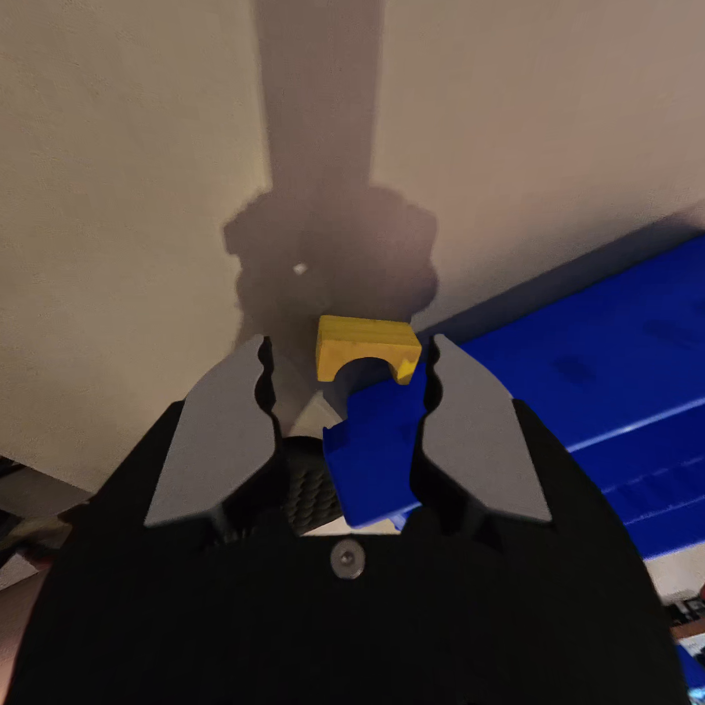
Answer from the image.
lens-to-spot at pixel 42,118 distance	12 cm
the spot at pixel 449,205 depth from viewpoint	16 cm
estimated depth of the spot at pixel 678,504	25 cm
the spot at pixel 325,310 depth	19 cm
